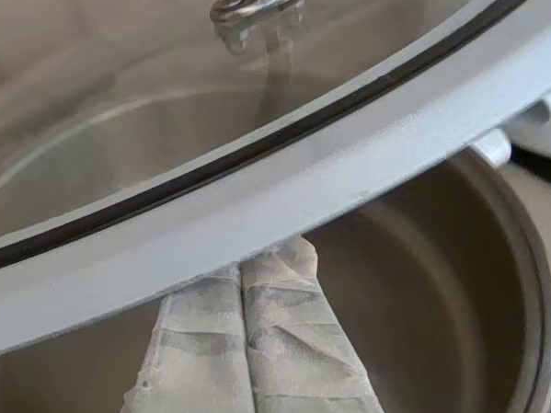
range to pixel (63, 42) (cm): 43.0
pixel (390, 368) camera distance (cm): 36.8
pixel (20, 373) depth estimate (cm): 34.1
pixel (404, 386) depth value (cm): 35.8
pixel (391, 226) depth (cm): 39.8
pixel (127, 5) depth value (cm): 44.6
